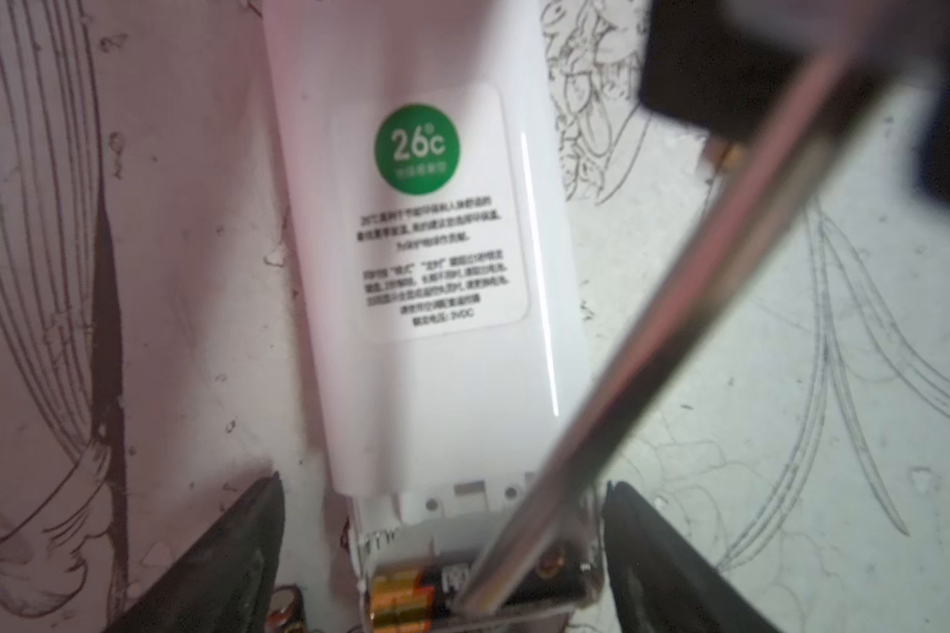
**Question:** Please report the left/right offset of the batteries @ x=421, y=599 from the gripper.
**Answer:** left: 0.003m

**Question:** Euclidean distance, fingertips → the remote @ x=434, y=223?
**Answer:** 0.060m

